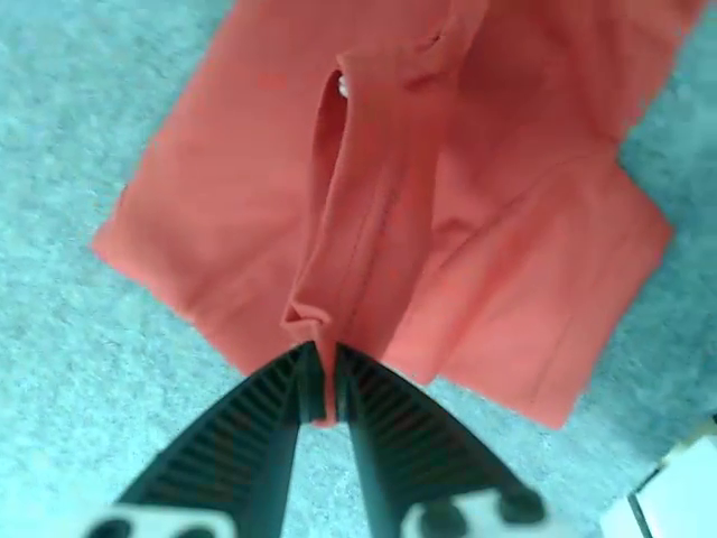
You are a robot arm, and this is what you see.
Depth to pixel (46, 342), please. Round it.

Its depth is about 29cm.

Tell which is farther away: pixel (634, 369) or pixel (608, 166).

Pixel (634, 369) is the more distant one.

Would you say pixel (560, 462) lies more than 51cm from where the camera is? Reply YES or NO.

NO.

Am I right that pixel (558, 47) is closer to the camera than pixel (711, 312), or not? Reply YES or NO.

YES.

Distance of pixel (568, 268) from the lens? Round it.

It's about 20cm away.

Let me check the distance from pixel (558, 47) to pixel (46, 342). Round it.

Somewhere around 30cm.

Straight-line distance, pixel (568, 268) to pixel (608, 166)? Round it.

The distance is about 4cm.

